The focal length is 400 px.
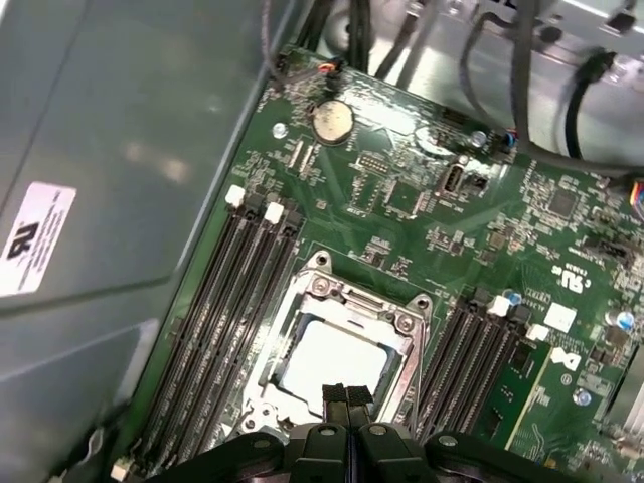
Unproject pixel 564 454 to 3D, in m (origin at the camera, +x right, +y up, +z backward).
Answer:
(0.123, -0.106, -0.200)

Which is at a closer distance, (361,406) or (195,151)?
(361,406)

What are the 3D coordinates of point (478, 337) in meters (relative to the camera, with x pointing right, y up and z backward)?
(0.078, -0.045, -0.197)

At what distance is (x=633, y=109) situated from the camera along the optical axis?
21.0cm

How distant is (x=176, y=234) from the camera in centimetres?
18.4

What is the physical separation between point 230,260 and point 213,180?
0.135ft

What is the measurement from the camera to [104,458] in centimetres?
20.8

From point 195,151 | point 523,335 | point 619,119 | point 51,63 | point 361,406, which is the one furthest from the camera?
point 619,119

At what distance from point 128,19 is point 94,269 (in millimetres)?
77

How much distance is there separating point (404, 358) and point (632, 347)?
0.116m

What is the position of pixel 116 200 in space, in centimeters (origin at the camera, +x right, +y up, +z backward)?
(-6.6, 1.5, -12.6)

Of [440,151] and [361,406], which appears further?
[440,151]

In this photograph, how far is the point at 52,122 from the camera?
90mm

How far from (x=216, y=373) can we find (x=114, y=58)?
0.513 feet

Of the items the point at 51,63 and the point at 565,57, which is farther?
the point at 565,57

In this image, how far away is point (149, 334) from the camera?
206 mm

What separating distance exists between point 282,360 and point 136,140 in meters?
0.127

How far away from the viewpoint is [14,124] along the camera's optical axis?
0.081m

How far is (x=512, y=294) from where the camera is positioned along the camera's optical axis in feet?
0.638

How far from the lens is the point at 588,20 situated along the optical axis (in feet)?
0.402

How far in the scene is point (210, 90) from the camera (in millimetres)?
157

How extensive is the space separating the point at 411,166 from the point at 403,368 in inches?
4.04

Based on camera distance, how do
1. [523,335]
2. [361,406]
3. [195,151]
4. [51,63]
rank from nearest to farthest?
1. [51,63]
2. [361,406]
3. [195,151]
4. [523,335]
